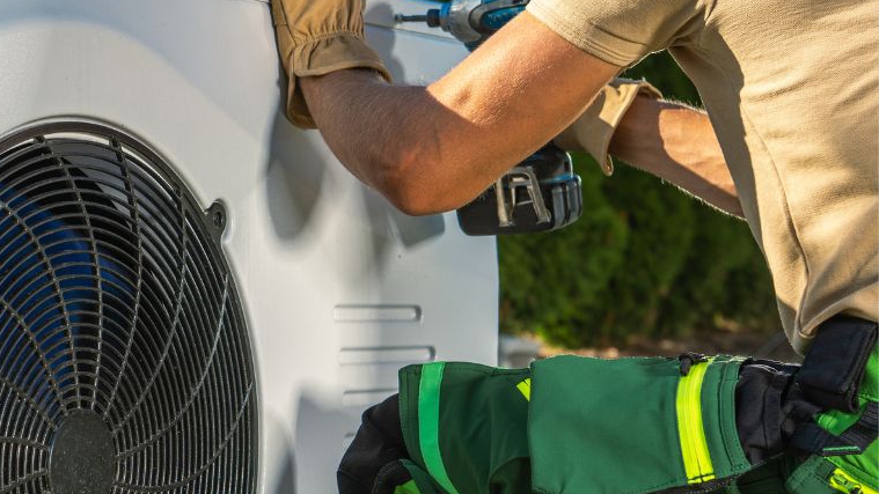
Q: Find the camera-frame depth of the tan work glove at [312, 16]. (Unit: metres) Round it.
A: 2.0m
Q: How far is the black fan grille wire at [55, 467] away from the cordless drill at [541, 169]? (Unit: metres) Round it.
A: 0.6m
